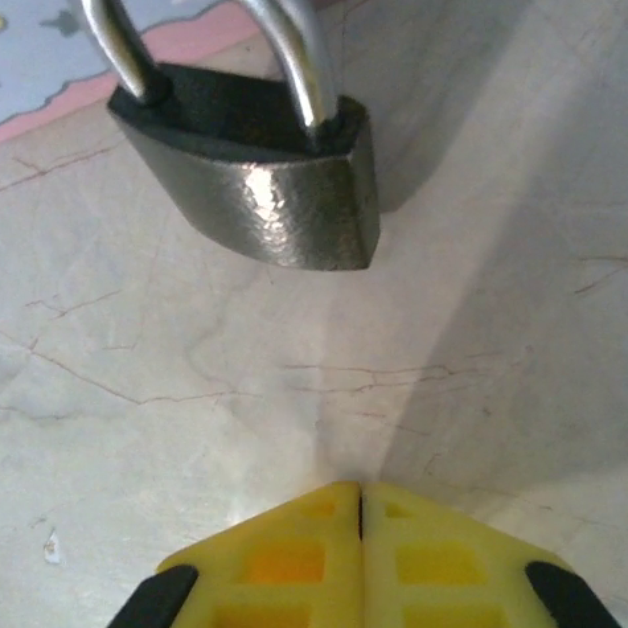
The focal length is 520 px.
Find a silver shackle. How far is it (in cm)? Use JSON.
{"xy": [286, 17], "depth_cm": 4.5}
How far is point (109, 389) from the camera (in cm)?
11.2
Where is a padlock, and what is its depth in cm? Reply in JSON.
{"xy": [262, 163], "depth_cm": 5.7}
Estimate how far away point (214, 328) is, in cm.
9.9
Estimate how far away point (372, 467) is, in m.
0.094
